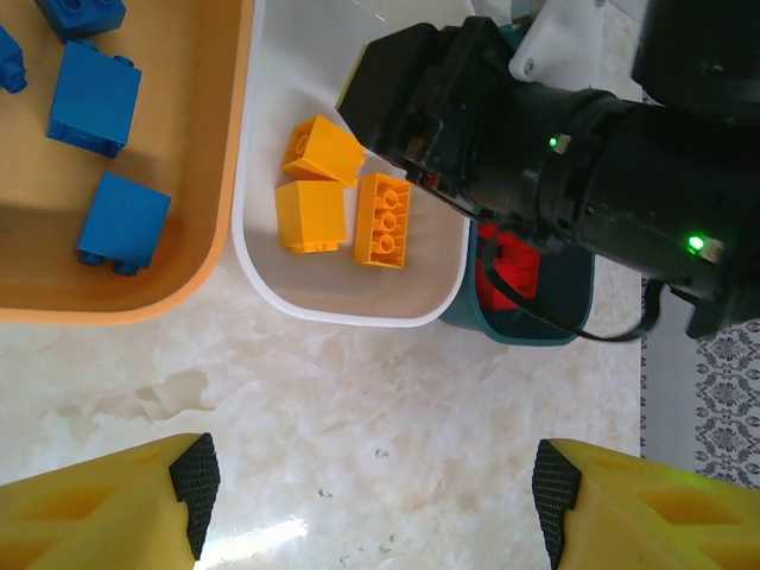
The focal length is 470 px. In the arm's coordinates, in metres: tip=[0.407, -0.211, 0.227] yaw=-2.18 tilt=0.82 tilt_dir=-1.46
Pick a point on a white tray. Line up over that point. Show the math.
White tray: pixel (306, 46)
Where the gripper would land: (138, 363)
Error right in the picture ≈ 0.097 m
Error up in the picture ≈ 0.209 m
Picture right, in the arm's axes = (cos(yaw), sin(yaw)) = (cos(-2.18), sin(-2.18)) = (-0.572, -0.820)
Picture up, in the arm's axes = (-sin(yaw), cos(yaw)) = (0.820, -0.572)
Move = error right * picture right + error up * picture up = 0.097 * (-0.572, -0.820) + 0.209 * (0.820, -0.572) = (0.116, -0.199) m
Target = tip + move = (0.407, -0.211) + (0.116, -0.199) = (0.523, -0.410) m
Length of the move = sqrt(0.116^2 + (-0.199)^2) = 0.230 m
Lined up already (within 0.02 m)? 0.230 >= 0.02, so no
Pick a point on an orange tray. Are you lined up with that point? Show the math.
Orange tray: pixel (188, 46)
Where the gripper would land: (138, 363)
Error right in the picture ≈ 0.019 m
Error up in the picture ≈ 0.181 m
Picture right, in the arm's axes = (cos(yaw), sin(yaw)) = (cos(-2.18), sin(-2.18)) = (-0.572, -0.820)
Picture up, in the arm's axes = (-sin(yaw), cos(yaw)) = (0.820, -0.572)
Move = error right * picture right + error up * picture up = 0.019 * (-0.572, -0.820) + 0.181 * (0.820, -0.572) = (0.138, -0.119) m
Target = tip + move = (0.407, -0.211) + (0.138, -0.119) = (0.545, -0.330) m
Length of the move = sqrt(0.138^2 + (-0.119)^2) = 0.182 m
Lined up (within 0.02 m)? 0.182 >= 0.02, so no
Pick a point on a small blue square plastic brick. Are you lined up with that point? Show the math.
Small blue square plastic brick: pixel (127, 213)
Where the gripper would land: (138, 363)
Error right in the picture ≈ -0.014 m
Error up in the picture ≈ 0.076 m
Picture right, in the arm's axes = (cos(yaw), sin(yaw)) = (cos(-2.18), sin(-2.18)) = (-0.572, -0.820)
Picture up, in the arm's axes = (-sin(yaw), cos(yaw)) = (0.820, -0.572)
Move = error right * picture right + error up * picture up = -0.014 * (-0.572, -0.820) + 0.076 * (0.820, -0.572) = (0.070, -0.032) m
Target = tip + move = (0.407, -0.211) + (0.070, -0.032) = (0.477, -0.243) m
Length of the move = sqrt(0.070^2 + (-0.032)^2) = 0.077 m
Lined up (within 0.02 m)? 0.077 >= 0.02, so no
